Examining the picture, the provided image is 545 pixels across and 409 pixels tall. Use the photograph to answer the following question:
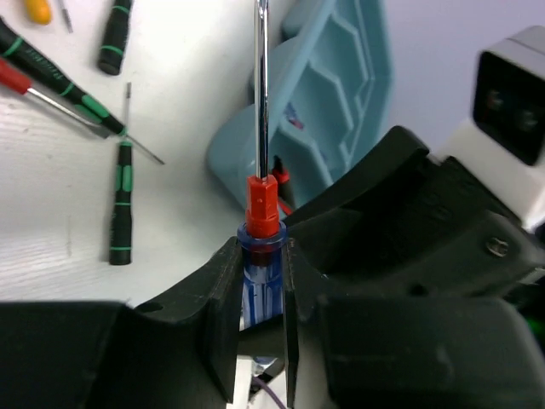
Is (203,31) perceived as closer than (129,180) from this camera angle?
No

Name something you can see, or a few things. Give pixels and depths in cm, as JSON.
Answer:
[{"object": "blue-handled screwdriver", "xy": [261, 213], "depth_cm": 12.5}]

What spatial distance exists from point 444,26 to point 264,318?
743 mm

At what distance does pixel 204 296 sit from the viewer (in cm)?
8.3

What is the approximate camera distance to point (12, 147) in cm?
20.1

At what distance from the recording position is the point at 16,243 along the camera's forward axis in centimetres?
20.6

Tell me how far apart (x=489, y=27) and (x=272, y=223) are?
724mm

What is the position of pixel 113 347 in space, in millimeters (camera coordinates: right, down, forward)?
(-17, 15, 35)

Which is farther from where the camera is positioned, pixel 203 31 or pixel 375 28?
pixel 375 28

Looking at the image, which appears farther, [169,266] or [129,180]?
[169,266]

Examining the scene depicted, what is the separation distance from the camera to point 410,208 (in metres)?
0.168

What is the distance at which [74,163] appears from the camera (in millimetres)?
234

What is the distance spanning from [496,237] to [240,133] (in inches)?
9.23

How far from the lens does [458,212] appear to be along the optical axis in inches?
5.88

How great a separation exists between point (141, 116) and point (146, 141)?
22 millimetres

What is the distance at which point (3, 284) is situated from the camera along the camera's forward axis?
0.202 meters

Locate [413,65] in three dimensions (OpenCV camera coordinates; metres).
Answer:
(0.288, -0.299, 0.685)

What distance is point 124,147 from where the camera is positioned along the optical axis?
0.859ft
